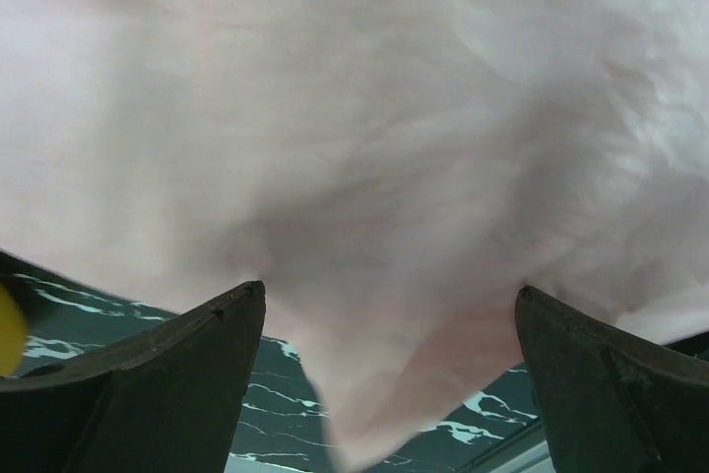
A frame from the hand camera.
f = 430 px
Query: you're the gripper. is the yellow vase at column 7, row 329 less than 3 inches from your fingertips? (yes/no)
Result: no
